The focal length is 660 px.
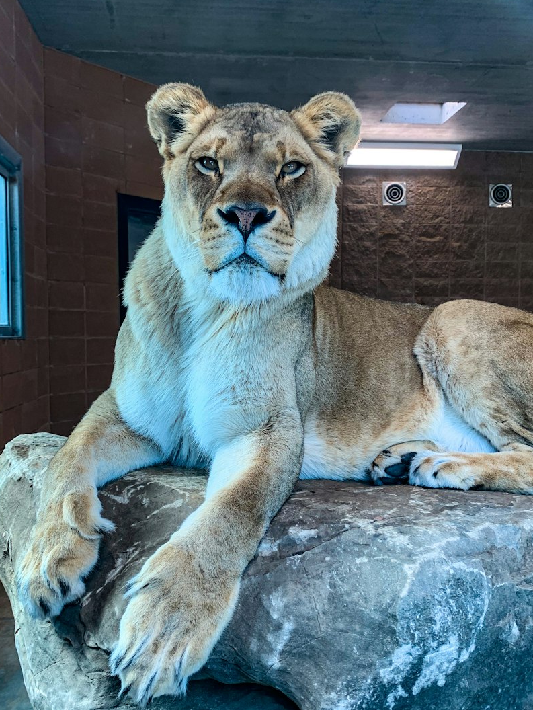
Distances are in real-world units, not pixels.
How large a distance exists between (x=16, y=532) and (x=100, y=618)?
661mm

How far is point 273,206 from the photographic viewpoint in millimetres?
1910

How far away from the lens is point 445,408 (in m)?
2.75

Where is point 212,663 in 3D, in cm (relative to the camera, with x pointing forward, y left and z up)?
(153, 13, -72)

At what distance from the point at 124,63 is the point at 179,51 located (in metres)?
0.63

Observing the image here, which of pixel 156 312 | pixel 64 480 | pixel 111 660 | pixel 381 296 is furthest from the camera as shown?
pixel 381 296

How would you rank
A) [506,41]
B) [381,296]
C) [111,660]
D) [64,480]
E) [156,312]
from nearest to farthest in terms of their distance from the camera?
[111,660] → [64,480] → [156,312] → [506,41] → [381,296]

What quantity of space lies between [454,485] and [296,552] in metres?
0.83

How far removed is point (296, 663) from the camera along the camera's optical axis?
152 centimetres

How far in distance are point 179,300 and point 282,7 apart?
360cm

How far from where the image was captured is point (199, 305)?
7.15 ft

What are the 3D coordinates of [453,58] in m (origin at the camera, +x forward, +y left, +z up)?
(5.83, -1.64, 2.60)

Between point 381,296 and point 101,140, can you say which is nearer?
point 101,140

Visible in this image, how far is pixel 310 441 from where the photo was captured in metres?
2.54

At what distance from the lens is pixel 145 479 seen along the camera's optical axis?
7.13 feet

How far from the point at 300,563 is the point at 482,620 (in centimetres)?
48

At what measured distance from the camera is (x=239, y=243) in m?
1.88

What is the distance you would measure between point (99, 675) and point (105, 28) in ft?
16.7

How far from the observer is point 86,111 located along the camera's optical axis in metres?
6.14

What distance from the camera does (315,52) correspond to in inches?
225

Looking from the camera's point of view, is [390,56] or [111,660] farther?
[390,56]

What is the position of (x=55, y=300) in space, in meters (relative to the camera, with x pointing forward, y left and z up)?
(6.01, 1.92, 0.49)

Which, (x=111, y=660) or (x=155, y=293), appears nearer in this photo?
(x=111, y=660)
